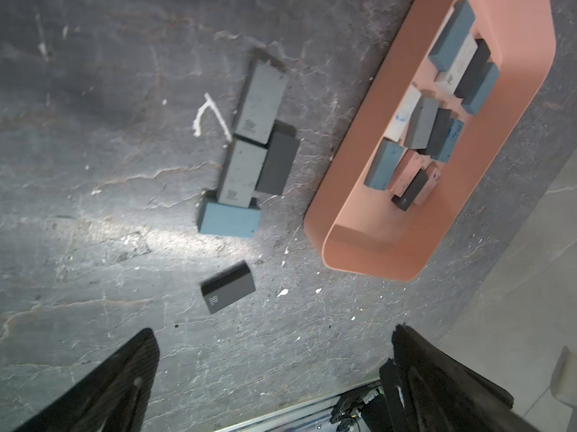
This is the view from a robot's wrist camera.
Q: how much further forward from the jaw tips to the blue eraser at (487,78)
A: Close to 8.6 inches.
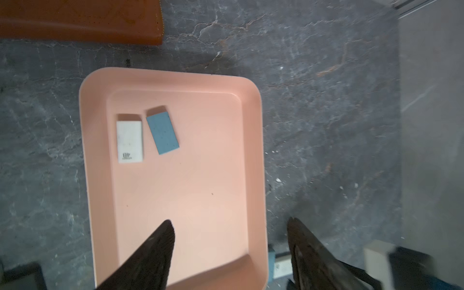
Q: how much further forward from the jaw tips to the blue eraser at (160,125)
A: Close to 4.5 inches.
